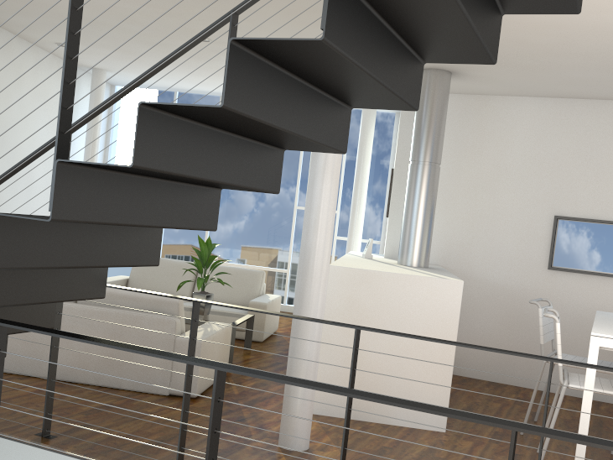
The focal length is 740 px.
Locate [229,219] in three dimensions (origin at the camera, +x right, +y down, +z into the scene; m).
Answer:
(-0.90, -0.12, 8.73)

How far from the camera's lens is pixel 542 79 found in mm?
5045

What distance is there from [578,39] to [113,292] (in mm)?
2921

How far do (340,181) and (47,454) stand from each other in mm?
5814

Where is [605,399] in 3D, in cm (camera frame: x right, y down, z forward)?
(219, 124, 541)

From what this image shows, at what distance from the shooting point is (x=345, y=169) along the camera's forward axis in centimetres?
859

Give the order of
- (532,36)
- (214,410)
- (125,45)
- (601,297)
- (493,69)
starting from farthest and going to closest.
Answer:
(125,45) → (601,297) → (493,69) → (532,36) → (214,410)

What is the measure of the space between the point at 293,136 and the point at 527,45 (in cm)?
247

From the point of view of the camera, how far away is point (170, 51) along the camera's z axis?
6.53 m

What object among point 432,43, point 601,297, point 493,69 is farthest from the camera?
point 601,297

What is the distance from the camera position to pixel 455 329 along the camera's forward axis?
407cm

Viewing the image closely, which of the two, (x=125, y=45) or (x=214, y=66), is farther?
(x=214, y=66)

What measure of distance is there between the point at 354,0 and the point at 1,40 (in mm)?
5323

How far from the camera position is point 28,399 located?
382 centimetres

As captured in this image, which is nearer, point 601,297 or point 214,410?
point 214,410

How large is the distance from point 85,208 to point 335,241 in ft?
21.3

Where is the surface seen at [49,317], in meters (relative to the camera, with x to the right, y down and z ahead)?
(-1.08, 0.37, 3.13)

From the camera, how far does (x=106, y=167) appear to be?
2.10 m

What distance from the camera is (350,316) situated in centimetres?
413

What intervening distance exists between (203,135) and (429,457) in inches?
84.3

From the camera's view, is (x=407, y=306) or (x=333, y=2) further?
(x=407, y=306)

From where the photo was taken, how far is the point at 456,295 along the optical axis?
13.3ft

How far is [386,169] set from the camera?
853 centimetres
